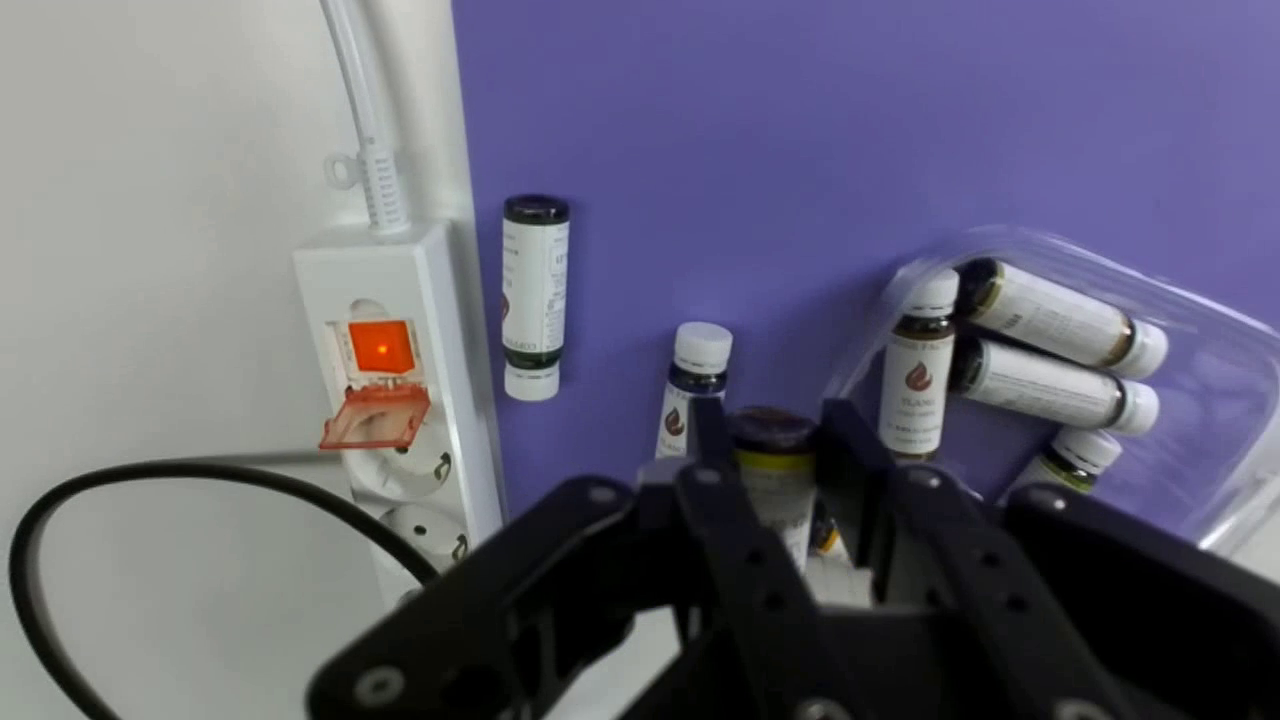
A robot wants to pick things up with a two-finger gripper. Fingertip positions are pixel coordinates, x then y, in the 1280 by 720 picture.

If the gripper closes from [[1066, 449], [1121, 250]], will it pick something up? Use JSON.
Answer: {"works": false, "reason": "blocked"}

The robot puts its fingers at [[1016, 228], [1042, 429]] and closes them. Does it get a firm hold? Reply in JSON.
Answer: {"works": true}

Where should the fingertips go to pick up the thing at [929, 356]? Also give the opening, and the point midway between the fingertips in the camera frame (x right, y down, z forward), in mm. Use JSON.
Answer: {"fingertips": [[1004, 426], [1017, 223]], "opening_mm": 86, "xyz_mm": [144, -13, 289]}

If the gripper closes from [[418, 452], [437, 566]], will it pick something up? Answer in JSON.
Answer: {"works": true}

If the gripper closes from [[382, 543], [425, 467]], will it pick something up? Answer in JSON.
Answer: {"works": true}

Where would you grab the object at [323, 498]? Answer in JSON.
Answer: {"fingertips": [[299, 424], [325, 516]]}

